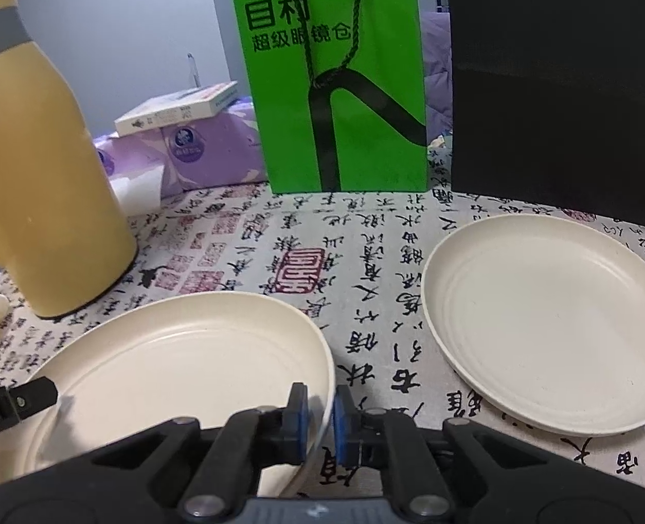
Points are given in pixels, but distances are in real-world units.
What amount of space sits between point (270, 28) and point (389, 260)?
0.839 ft

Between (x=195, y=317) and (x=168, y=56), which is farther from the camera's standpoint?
(x=168, y=56)

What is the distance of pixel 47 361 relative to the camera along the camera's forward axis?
0.183 metres

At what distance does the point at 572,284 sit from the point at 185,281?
0.330 m

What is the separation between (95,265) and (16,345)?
127 mm

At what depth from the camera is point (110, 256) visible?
335 millimetres

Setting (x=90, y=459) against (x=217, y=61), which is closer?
(x=90, y=459)

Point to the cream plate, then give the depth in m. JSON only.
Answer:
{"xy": [173, 358], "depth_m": 0.209}

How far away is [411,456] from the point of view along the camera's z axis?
0.070 meters

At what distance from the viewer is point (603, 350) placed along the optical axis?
0.680 feet

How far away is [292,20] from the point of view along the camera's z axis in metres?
0.318

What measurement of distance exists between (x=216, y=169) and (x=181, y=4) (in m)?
2.530

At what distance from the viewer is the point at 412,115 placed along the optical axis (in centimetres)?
35.5

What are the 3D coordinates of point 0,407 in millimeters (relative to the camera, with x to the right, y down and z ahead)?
(-150, 62, 119)

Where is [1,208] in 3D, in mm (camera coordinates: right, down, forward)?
(-273, -56, 240)

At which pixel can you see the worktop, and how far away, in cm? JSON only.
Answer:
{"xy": [318, 240], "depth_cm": 34.6}

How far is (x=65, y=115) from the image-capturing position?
267 mm

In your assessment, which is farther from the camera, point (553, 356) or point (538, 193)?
point (538, 193)

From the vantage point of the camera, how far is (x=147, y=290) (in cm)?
32.3
